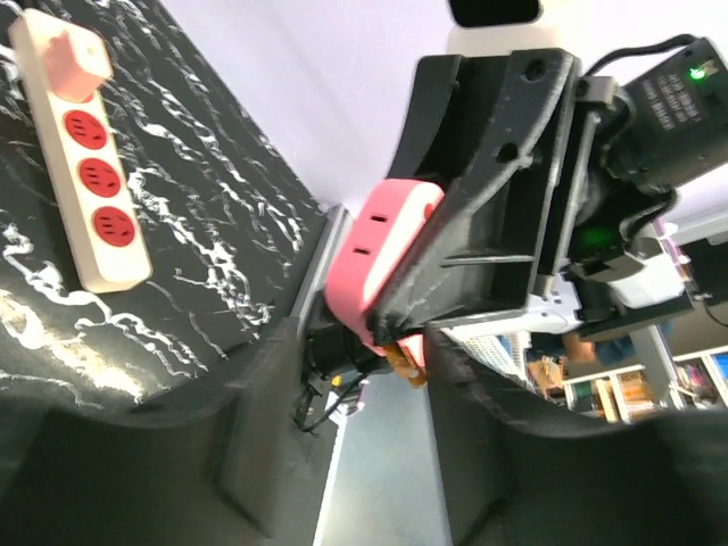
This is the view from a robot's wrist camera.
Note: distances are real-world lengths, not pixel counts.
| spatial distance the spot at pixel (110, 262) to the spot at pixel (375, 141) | 468 mm. |
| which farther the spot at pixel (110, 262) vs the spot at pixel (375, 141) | The spot at pixel (375, 141). |
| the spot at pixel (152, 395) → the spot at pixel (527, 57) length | 375 mm. |
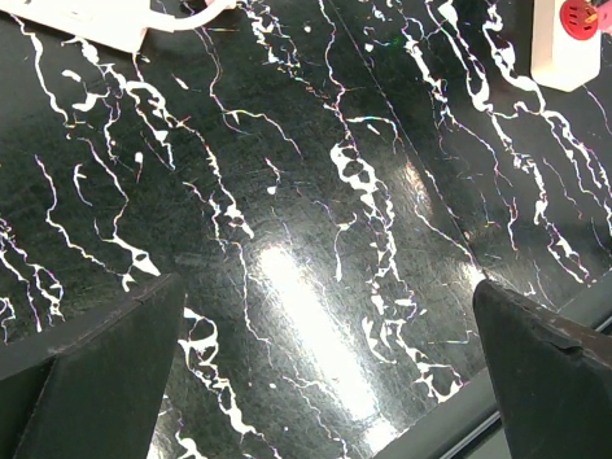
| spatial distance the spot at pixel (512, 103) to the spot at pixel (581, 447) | 375 mm. |
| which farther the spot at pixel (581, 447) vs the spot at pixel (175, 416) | The spot at pixel (175, 416). |
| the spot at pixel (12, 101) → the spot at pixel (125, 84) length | 68 mm. |
